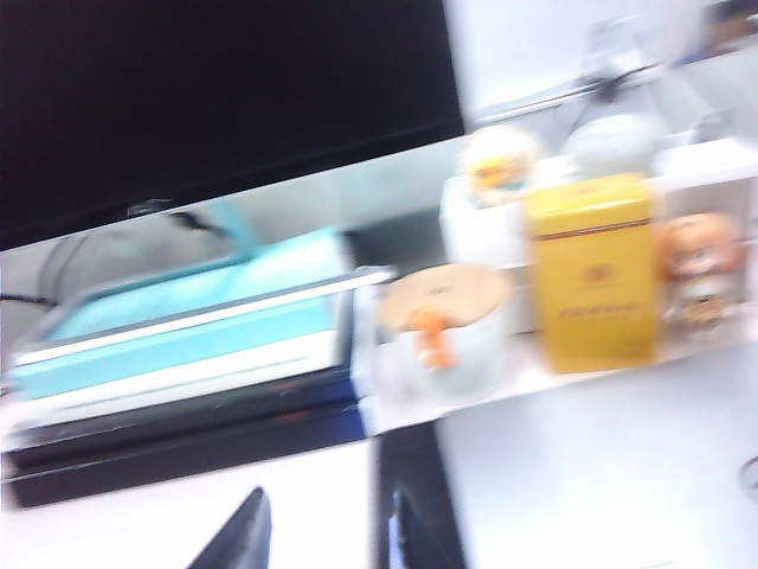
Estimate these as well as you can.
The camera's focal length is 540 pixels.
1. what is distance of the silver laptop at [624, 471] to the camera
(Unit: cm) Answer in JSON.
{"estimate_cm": 29.5}
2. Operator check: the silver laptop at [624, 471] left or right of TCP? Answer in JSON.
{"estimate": "right"}
